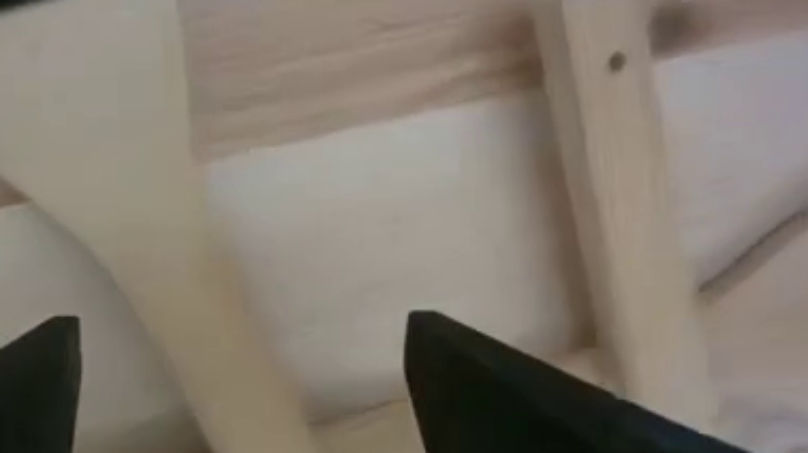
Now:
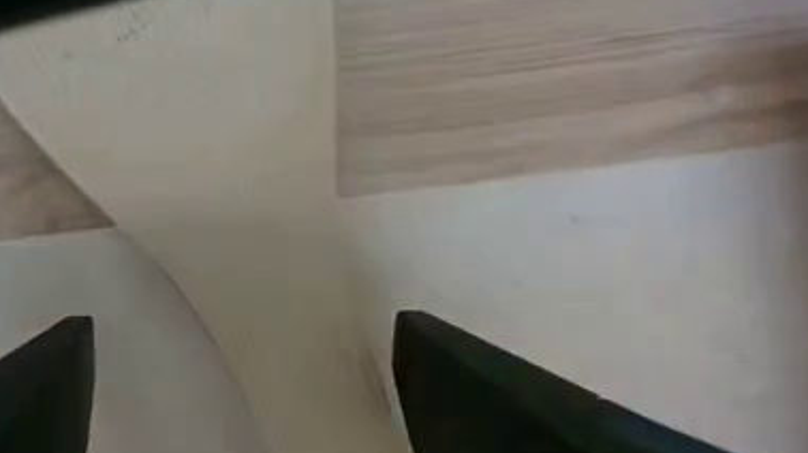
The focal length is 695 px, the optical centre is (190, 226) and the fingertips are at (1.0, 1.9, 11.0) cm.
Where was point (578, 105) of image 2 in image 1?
[366, 77]
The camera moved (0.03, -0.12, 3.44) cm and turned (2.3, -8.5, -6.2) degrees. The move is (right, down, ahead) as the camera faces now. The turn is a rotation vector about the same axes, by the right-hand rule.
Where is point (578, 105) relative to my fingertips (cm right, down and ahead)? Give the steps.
In image 1: (366, 77)
Lens distortion: small
With the camera's turn undone = (366, 77) rotated by (-2.3, 8.5, 6.2) degrees = (494, 125)
Disparity in x = 494 - 578 = -84 px
Pixels from centre = 494 - 190 = 304 px
Depth = (focal length × move right - pixels from centre × move ahead) / disparity = (695 × 0.03 - 304 × 3.44) / (-84) = (20.85 - 1045.76) / (-84) = -1024.91 / (-84) = 12.2 cm
Right of the camera = (x - centre x) × depth / focal length = (578 - 190) × 12.2 / 695 = 6.8 cm
Down from the camera = (y - centre y) × depth / focal length = (105 - 226) × 12.2 / 695 = -2.1 cm
Offset = (right, down, depth) - fingertips = (6.8, -2.1, 12.2) - (1.0, 1.9, 11.0) = (5.8, -4.0, 1.2) cm
Between the fingers? no
